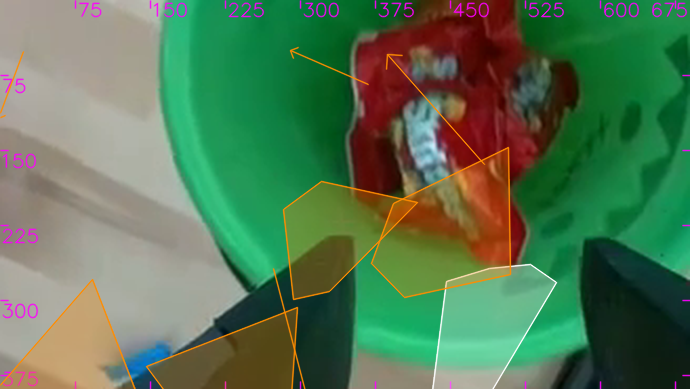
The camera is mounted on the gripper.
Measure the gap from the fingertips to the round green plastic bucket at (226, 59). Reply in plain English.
Distance from the fingertips to the round green plastic bucket at (226, 59): 13.0 centimeters.
